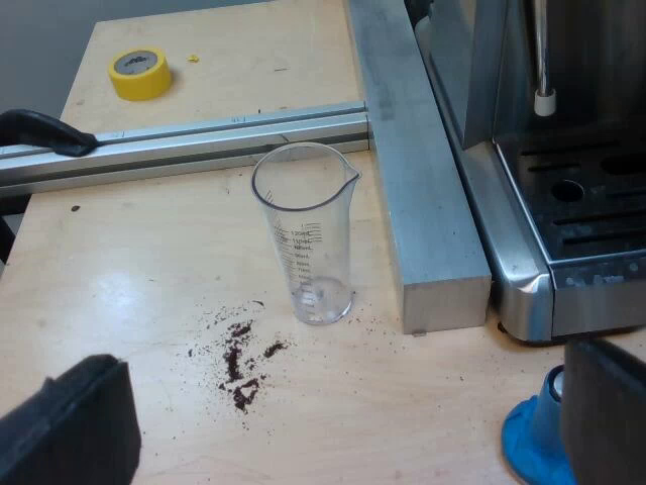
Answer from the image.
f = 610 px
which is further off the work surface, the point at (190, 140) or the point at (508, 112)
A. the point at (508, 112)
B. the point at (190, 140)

A

